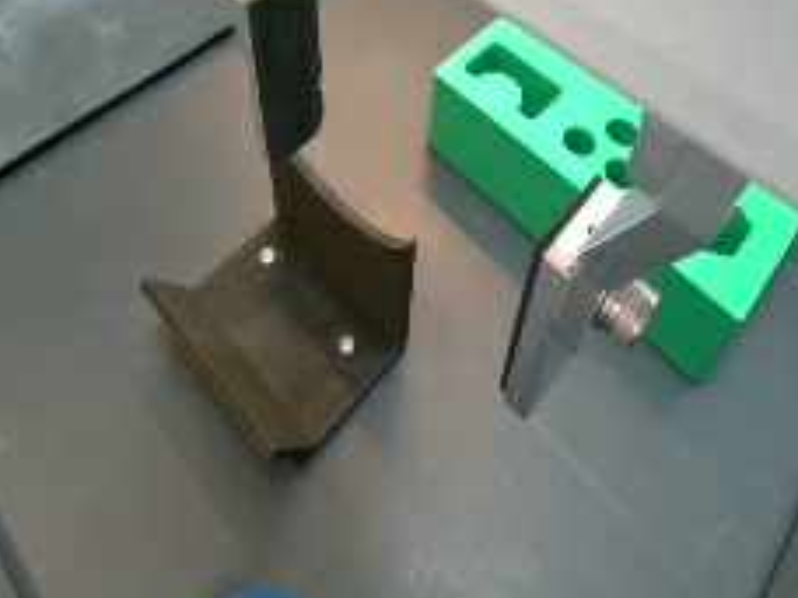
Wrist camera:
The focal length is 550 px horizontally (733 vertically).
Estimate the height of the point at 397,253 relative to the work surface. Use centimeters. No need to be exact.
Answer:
about 7 cm
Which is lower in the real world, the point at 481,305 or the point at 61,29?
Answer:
the point at 481,305
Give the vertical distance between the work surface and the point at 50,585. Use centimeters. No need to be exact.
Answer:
about 0 cm
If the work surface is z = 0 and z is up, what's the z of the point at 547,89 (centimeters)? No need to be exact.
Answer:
about 4 cm
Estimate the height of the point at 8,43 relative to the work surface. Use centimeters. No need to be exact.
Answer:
about 4 cm
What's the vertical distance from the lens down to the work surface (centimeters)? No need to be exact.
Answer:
about 29 cm
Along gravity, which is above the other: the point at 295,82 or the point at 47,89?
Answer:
the point at 295,82
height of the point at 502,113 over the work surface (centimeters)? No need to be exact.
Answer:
about 5 cm
